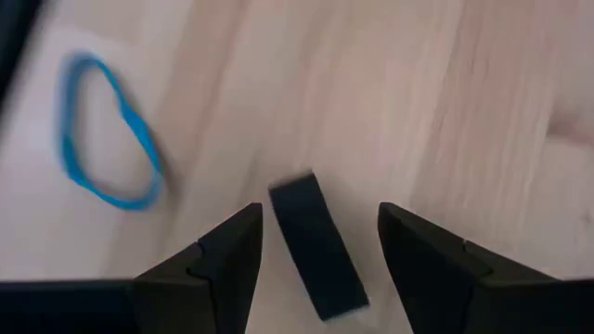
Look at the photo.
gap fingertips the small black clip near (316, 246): 1.2 centimeters
